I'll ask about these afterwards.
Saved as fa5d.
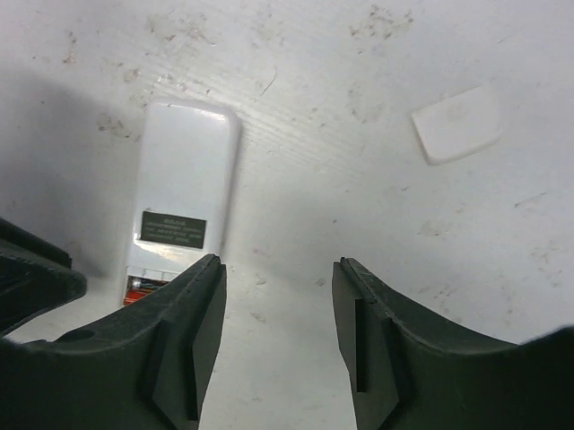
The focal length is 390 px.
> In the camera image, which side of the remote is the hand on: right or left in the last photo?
right
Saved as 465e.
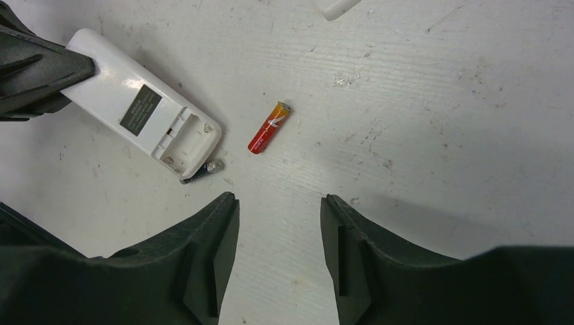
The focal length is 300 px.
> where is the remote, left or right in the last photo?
left
